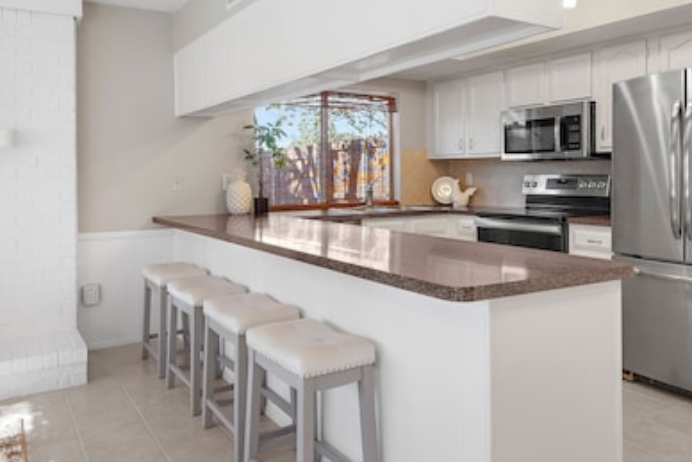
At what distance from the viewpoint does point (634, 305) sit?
11.9 feet

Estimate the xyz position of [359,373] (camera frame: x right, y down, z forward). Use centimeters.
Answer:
(4, 51, 215)

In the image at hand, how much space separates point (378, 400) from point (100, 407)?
1779mm

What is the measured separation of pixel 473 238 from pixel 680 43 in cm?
210

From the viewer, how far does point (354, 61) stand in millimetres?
2359

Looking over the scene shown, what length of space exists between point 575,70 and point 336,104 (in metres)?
2.10

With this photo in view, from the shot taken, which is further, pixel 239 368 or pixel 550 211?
pixel 550 211

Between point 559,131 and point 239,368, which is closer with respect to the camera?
point 239,368

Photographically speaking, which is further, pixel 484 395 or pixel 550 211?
pixel 550 211

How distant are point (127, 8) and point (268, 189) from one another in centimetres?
189

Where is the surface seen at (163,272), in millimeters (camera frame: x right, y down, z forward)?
(-1164, 254, 3582)

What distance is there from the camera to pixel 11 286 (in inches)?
145

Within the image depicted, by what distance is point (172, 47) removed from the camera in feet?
14.2

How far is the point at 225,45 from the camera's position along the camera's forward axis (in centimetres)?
347

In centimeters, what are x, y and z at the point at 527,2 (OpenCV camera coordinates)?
(56, -72, 178)

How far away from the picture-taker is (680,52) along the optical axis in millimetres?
3822

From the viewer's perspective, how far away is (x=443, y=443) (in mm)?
1967

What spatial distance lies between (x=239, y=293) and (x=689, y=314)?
250 centimetres

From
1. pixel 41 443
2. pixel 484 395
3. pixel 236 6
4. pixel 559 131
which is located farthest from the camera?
pixel 559 131

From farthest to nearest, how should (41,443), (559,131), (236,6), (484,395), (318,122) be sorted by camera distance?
(318,122) → (559,131) → (236,6) → (41,443) → (484,395)

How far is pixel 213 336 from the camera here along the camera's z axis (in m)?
2.88

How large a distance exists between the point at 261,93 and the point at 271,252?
1140 mm

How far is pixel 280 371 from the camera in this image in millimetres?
2138
